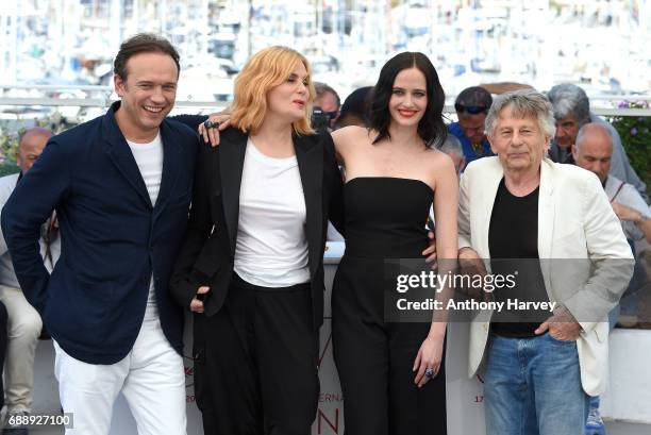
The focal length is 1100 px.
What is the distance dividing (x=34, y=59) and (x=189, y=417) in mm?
6718

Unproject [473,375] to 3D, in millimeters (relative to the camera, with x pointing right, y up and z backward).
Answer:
(619, -661, -4594)

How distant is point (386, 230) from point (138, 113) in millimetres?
1033

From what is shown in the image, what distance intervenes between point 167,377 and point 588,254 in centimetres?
169

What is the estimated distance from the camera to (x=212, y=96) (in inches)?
381

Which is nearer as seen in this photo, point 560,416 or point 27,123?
point 560,416

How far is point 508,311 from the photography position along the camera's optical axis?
14.3ft

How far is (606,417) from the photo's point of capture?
5848mm

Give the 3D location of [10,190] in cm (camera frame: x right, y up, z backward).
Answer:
(-175, 15, -610)

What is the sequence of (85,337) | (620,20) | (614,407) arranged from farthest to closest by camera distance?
(620,20) → (614,407) → (85,337)

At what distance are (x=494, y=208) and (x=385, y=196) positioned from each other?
46 centimetres

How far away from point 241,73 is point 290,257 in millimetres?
744

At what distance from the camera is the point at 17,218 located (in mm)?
4051

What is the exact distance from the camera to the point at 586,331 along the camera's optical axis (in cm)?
425

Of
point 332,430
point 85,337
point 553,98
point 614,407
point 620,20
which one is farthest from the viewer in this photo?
point 620,20

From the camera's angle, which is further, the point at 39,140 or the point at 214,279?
the point at 39,140

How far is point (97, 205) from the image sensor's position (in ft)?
13.1

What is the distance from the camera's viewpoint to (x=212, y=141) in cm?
422

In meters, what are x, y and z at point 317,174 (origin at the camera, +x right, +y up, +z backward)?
(-0.03, 0.16, -4.20)

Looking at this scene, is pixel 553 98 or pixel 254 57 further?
pixel 553 98

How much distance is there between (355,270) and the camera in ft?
14.0

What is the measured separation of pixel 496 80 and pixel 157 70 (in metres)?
6.59

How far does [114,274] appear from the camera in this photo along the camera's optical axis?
3.98 m
